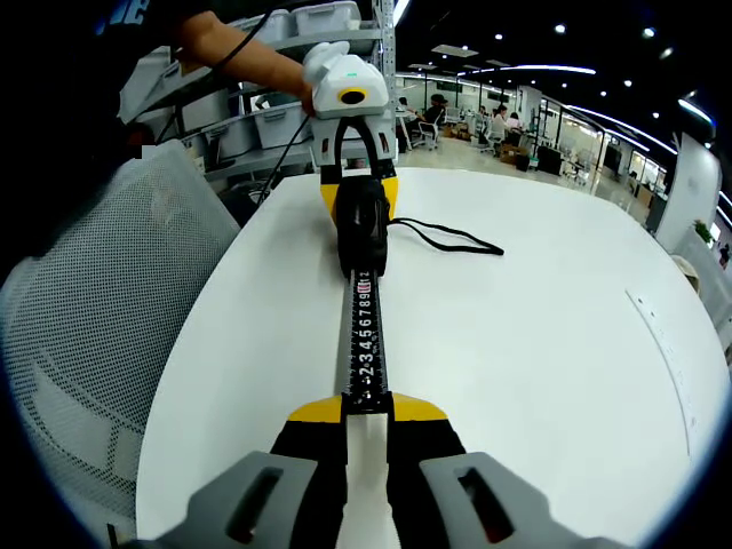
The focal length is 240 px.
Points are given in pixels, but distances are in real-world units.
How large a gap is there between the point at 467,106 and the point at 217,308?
6411mm

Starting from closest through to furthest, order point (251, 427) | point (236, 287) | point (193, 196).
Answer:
point (251, 427), point (236, 287), point (193, 196)

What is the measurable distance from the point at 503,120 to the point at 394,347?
5295mm

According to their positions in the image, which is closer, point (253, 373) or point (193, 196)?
point (253, 373)

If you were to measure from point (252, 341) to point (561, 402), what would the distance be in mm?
255

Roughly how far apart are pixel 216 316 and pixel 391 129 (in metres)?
0.272

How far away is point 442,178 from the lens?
459mm

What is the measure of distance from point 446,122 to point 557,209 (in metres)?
5.641

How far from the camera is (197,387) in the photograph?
0.479 ft

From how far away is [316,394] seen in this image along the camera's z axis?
0.493 ft

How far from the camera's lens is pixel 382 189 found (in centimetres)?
20.8

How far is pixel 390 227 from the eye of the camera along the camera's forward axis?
1.011ft

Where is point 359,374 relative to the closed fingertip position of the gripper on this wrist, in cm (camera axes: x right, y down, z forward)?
(-1.0, -1.0, 0.4)

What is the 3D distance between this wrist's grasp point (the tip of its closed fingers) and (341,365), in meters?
0.049

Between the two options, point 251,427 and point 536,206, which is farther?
point 536,206

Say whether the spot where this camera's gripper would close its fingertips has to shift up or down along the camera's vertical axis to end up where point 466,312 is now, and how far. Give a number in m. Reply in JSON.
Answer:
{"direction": "up", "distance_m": 0.036}

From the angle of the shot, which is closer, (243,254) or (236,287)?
(236,287)

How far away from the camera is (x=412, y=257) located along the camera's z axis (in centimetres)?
25.8

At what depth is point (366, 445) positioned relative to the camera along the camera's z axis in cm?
12.3

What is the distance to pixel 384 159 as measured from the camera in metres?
0.236

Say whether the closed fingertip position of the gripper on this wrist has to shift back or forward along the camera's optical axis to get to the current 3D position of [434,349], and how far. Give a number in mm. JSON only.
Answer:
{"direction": "forward", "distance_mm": 48}

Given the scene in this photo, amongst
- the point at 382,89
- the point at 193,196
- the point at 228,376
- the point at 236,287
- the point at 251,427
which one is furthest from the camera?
the point at 193,196

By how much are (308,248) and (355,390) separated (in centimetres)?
19.8

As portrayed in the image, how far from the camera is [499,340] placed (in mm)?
174

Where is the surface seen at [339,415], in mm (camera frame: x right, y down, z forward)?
(-12, 52, 84)

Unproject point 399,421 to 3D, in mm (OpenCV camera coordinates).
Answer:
(11, 51, 78)

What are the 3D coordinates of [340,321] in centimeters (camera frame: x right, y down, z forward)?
(-2.5, 3.2, 19.7)
